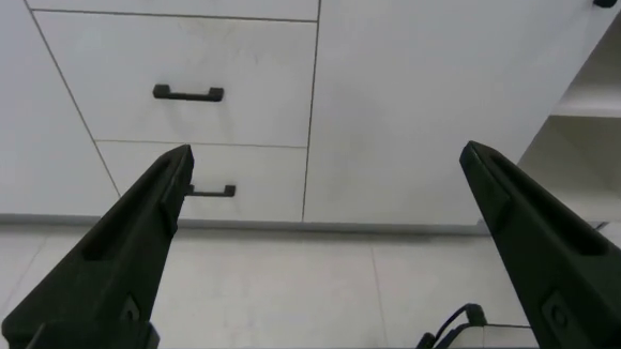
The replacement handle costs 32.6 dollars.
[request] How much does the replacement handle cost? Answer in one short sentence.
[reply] The replacement handle costs 32.6 dollars.
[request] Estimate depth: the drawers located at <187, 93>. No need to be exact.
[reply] 51 cm.
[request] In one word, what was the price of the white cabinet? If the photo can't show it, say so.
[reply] Unknown
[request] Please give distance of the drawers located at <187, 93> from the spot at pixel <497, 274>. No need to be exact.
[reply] 77 cm.
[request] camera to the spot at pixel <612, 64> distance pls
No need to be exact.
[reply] 73 cm.
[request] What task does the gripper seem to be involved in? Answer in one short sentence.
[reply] It seems to be approaching some white cabinets, perhaps to open or close one.
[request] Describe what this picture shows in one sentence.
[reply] Two dark gripper fingers are held in front of white cabinet fronts with black handles, above a pale floor, with open shelving at the right and a black cable near the bottom.
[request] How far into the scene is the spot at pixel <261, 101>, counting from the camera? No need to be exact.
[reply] 54 cm.
